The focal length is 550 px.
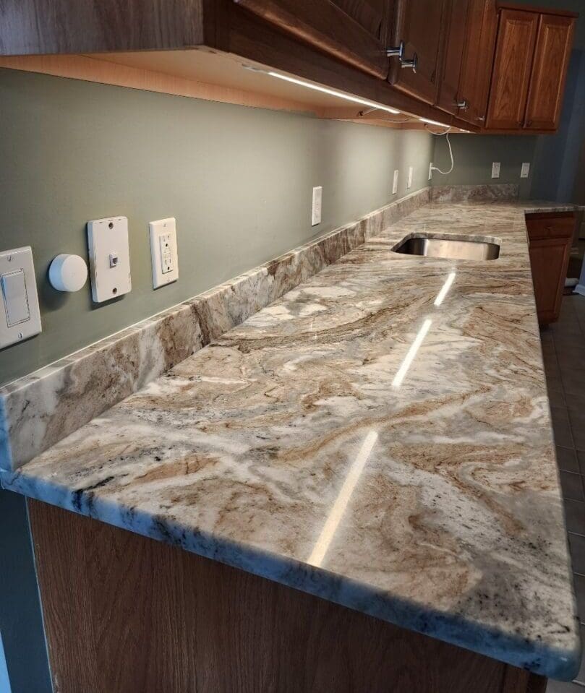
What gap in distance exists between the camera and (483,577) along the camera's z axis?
474 millimetres

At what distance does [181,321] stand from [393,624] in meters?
0.56

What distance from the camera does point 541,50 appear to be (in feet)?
10.7

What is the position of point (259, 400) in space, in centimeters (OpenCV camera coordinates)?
(-5, 8, 79)

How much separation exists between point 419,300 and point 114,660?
98 cm

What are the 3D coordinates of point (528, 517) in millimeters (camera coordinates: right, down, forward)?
(237, 173, 551)

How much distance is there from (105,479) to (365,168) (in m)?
1.81

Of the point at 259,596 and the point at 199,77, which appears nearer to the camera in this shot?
the point at 259,596

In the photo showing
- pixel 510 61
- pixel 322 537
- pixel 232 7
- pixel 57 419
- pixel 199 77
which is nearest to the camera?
pixel 232 7

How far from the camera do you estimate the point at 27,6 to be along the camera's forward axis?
48 centimetres

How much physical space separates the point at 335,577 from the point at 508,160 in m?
4.02

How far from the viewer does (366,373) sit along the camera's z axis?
896 millimetres

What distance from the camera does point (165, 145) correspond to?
33.7 inches

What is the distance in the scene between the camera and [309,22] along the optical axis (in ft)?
1.71

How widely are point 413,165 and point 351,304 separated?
212 centimetres

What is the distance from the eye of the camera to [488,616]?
1.43 feet

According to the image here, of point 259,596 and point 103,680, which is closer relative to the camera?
point 259,596

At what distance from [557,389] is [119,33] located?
285 cm

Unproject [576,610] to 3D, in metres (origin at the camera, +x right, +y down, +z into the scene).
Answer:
(0.23, 0.21, 0.44)

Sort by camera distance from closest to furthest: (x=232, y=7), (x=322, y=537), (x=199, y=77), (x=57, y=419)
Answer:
(x=232, y=7) → (x=322, y=537) → (x=57, y=419) → (x=199, y=77)

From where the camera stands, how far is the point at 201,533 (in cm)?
52

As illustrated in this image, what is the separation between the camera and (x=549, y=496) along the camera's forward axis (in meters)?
0.58
